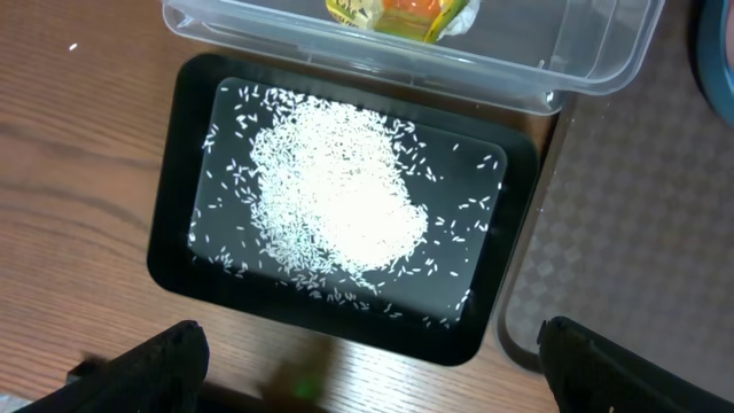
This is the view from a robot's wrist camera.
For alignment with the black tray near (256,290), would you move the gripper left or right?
Left

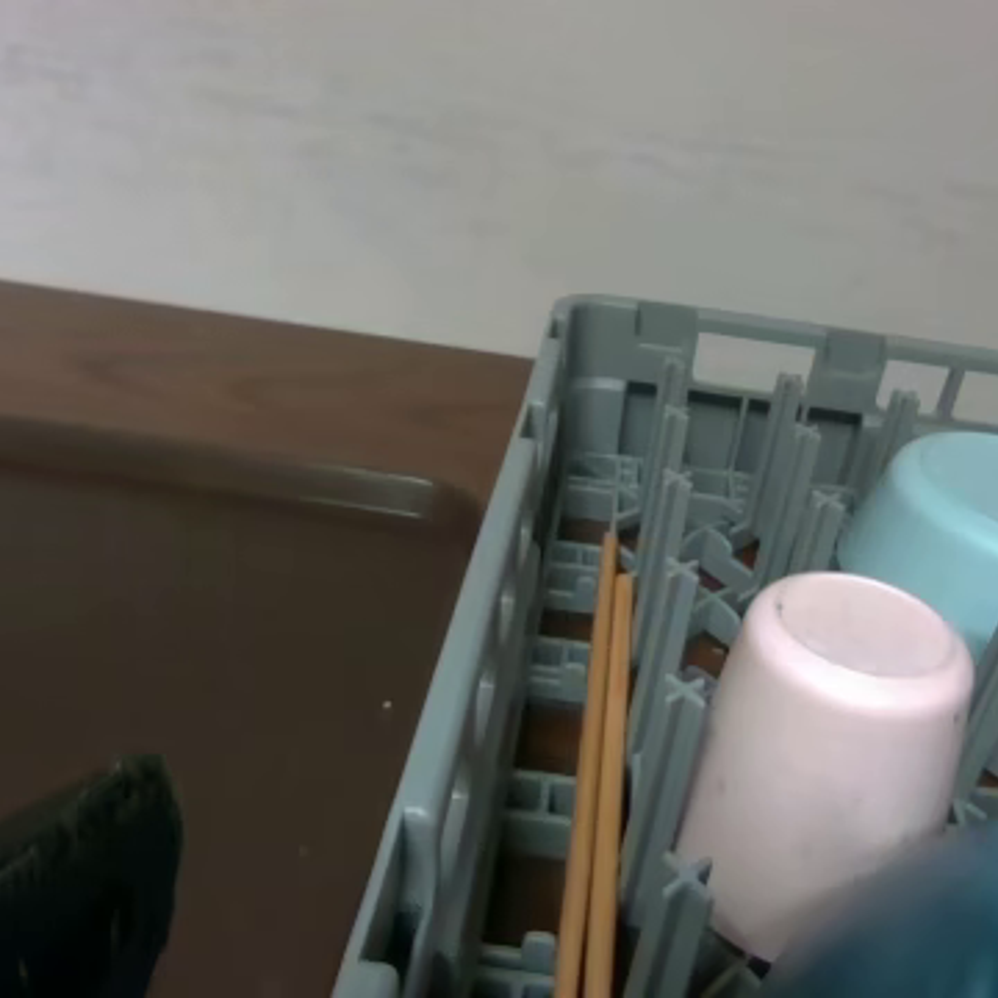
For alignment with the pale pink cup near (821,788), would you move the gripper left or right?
Right

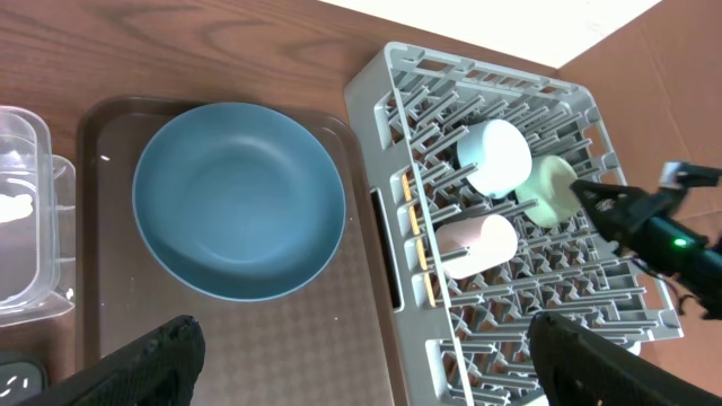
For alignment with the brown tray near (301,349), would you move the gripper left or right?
Left

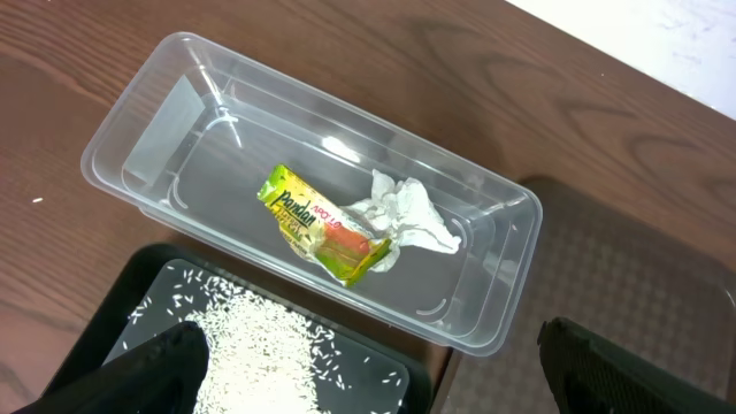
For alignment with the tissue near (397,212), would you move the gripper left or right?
Right

